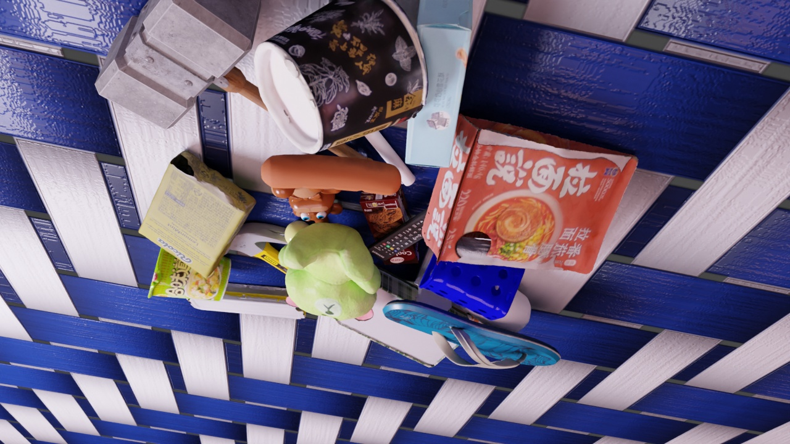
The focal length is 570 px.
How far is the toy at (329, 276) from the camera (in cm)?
79.8
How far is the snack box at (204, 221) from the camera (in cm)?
78.9
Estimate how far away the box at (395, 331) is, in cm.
93.4
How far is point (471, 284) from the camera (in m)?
0.739
